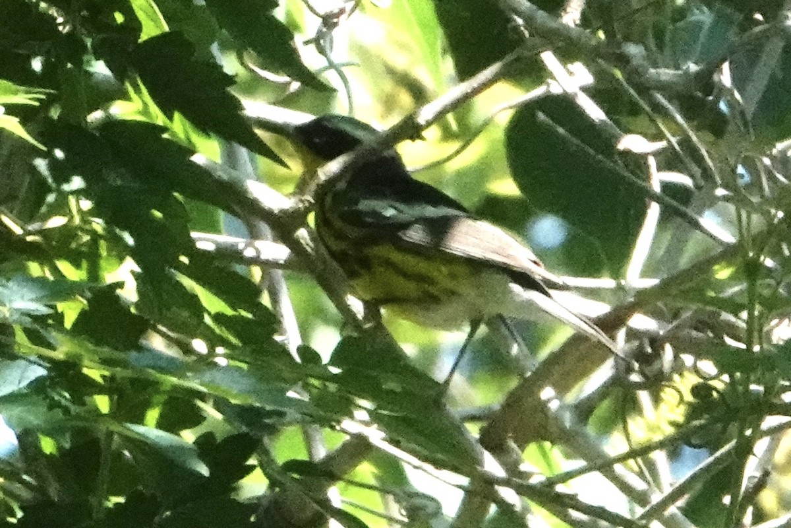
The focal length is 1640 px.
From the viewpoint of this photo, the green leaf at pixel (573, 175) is 0.493 m away.
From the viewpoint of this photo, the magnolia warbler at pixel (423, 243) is 0.518 m away.
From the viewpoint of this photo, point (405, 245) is 0.522 m away.
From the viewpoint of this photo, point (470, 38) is 0.500 m away.
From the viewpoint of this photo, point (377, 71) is 0.634 m away.
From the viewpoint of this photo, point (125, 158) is 0.335 m away.
